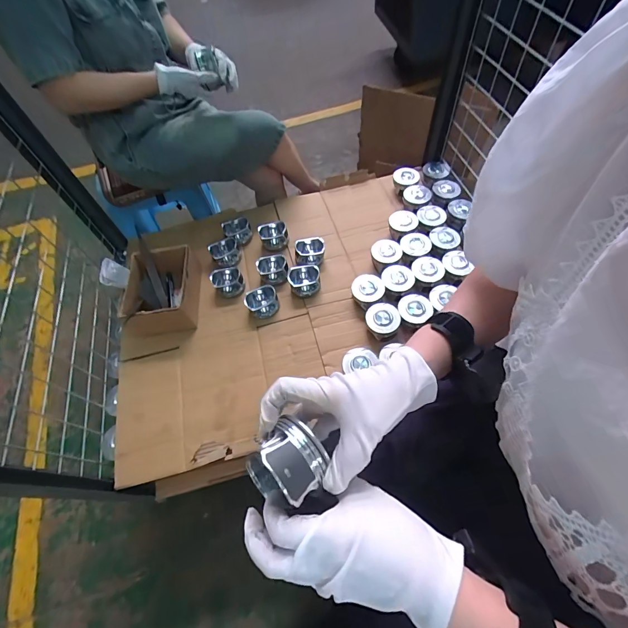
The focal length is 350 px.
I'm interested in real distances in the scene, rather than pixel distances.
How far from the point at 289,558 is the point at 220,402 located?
1.702ft

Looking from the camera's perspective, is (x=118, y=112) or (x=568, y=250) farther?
(x=118, y=112)

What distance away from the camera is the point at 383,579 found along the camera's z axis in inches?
9.72

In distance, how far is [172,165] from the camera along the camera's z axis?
34.89 inches

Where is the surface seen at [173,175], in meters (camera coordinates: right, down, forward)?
(-0.374, -0.368, 0.920)

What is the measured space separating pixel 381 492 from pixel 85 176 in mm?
1764

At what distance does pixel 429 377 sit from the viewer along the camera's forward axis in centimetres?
30.4

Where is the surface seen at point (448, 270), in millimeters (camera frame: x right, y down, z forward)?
(320, -103, 824)

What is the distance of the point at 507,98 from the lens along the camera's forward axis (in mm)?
695

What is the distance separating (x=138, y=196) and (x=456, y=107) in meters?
0.870

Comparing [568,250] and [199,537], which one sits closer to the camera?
[568,250]

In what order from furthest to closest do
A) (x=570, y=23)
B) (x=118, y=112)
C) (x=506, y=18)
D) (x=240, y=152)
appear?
(x=240, y=152)
(x=118, y=112)
(x=506, y=18)
(x=570, y=23)

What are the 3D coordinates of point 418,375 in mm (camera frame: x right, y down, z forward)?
(92, 54, 306)

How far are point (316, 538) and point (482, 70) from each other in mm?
911

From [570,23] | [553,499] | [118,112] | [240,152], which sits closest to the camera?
[553,499]

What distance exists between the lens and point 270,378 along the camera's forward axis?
0.774 m

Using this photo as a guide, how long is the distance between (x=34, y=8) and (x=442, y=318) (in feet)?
2.646

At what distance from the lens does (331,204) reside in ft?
3.363

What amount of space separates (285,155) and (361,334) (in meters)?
0.597

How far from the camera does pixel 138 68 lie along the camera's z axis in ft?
2.370

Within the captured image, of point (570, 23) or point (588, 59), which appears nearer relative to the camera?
point (588, 59)

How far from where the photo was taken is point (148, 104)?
78.7 centimetres

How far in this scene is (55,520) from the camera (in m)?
0.965
